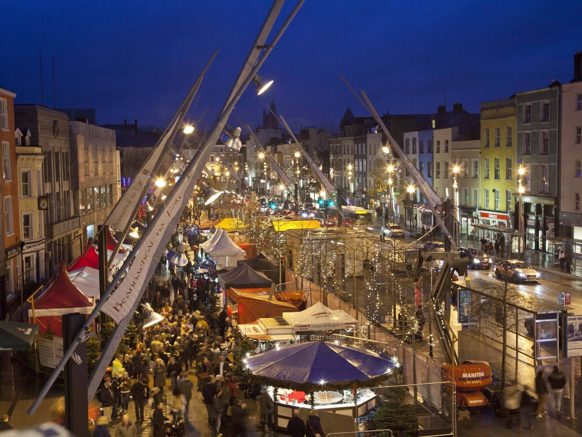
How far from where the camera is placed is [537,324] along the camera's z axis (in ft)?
64.2

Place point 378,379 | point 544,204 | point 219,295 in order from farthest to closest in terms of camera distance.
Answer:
point 544,204 → point 219,295 → point 378,379

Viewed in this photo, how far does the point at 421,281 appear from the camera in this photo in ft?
80.8

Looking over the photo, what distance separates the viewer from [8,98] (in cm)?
3631

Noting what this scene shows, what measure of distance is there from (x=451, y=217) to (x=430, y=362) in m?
29.1

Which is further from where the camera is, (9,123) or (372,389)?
(9,123)

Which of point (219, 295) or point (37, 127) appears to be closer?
point (219, 295)

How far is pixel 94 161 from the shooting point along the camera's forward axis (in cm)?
5849

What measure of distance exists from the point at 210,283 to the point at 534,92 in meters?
34.0

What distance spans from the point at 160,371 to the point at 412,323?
734 cm

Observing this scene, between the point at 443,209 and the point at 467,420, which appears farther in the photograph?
the point at 443,209

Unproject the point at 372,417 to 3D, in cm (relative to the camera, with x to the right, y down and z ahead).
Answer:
(186, 450, 1516)

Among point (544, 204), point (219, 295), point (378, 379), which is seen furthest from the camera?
point (544, 204)

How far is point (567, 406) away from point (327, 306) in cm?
1058

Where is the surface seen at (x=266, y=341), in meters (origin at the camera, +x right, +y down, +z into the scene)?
(-0.74, 3.75, 20.40)

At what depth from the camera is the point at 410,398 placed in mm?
16588

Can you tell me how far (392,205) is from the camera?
77.0m

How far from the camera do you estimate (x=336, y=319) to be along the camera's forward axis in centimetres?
1992

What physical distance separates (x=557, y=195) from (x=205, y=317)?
35.1 meters

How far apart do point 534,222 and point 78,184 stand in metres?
36.2

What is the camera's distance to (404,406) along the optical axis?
15171mm

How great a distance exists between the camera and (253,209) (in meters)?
53.7

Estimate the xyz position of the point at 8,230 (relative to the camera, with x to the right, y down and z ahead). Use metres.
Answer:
(-15.03, 0.63, 35.77)
